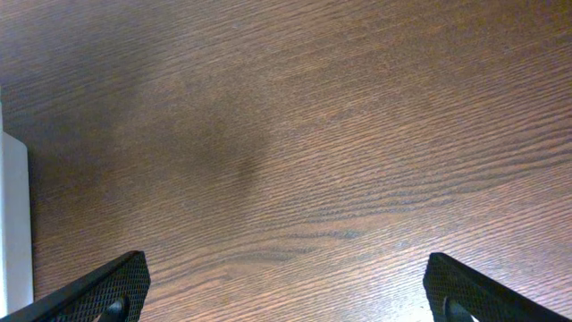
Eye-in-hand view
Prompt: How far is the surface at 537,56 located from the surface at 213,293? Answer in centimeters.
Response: About 31.2 cm

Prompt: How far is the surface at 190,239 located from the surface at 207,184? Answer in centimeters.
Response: About 4.2 cm

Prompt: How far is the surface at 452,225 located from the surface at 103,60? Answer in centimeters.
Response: About 31.0 cm

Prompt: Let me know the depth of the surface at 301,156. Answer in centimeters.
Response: About 22.3 cm

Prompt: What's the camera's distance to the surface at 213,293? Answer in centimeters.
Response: About 20.6 cm

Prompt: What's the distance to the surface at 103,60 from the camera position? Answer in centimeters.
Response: About 24.7 cm

